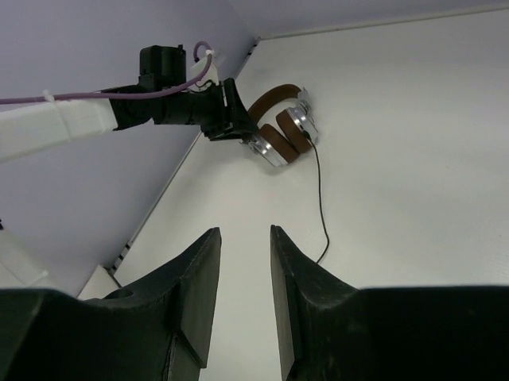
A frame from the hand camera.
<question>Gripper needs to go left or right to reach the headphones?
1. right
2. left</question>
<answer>1.</answer>
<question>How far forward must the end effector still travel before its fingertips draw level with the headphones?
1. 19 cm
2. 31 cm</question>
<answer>2.</answer>
